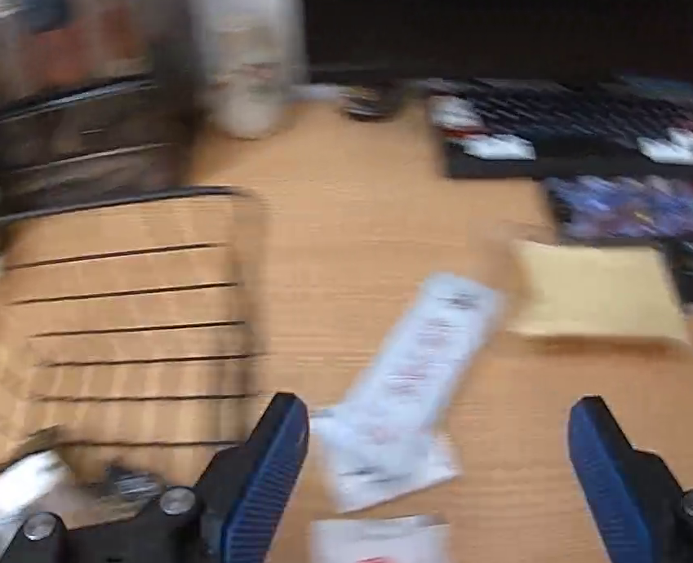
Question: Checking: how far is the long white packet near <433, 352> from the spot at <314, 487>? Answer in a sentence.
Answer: Measured in 3D, the distance from the long white packet near <433, 352> to the spot at <314, 487> is 103 millimeters.

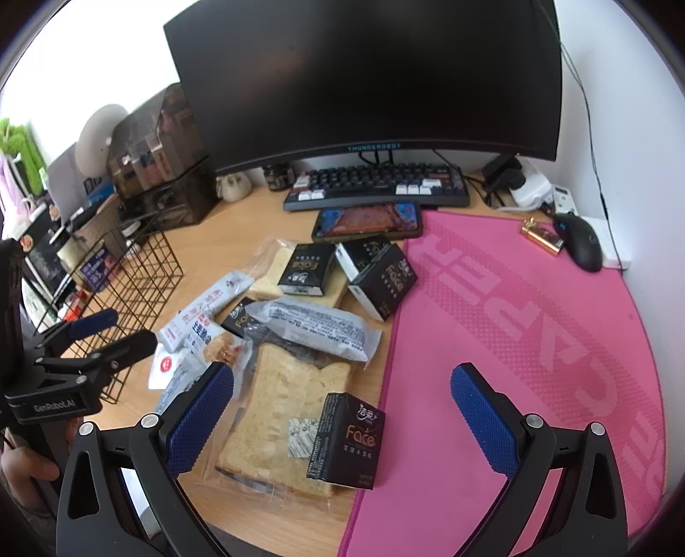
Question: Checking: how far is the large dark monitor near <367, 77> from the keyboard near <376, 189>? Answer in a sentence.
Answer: Measured in 3D, the distance from the large dark monitor near <367, 77> to the keyboard near <376, 189> is 183 millimeters.

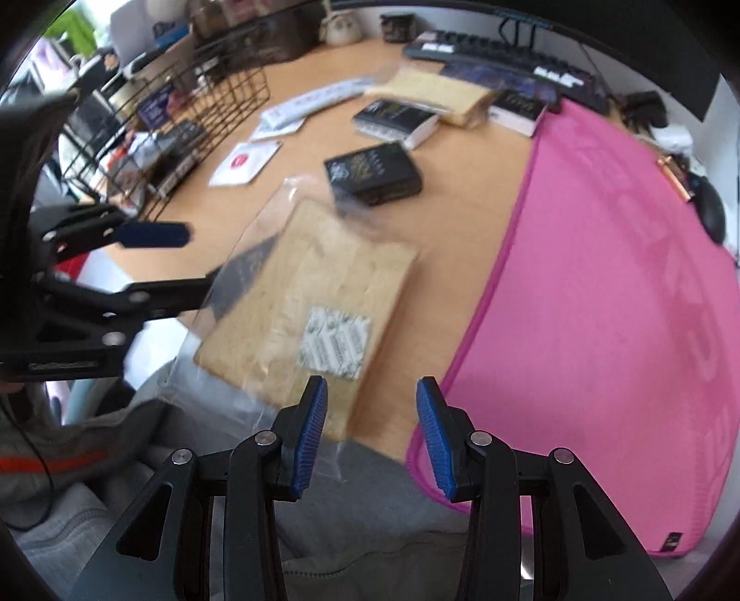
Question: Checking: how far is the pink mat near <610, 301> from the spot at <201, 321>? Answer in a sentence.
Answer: Measured in 3D, the distance from the pink mat near <610, 301> to the spot at <201, 321> is 246 millimeters.

